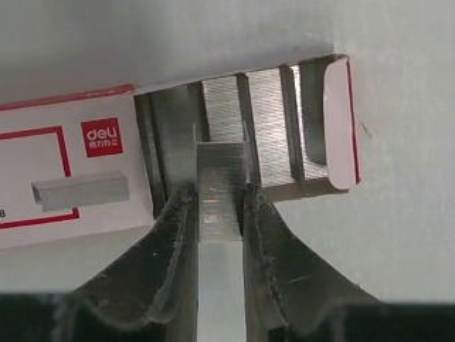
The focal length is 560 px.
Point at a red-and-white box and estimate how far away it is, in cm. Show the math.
Pixel: (10, 179)
Endpoints: (8, 105), (27, 244)
Size in the image = sqrt((27 - 8)**2 + (244 - 105)**2) = 140 px
Real size ~ 3.9 cm
Depth = focal length * real size / size in the image = 560 * 3.9 / 140 = 15.6 cm
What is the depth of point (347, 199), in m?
0.173
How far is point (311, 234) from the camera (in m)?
0.175
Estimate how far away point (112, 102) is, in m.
0.148
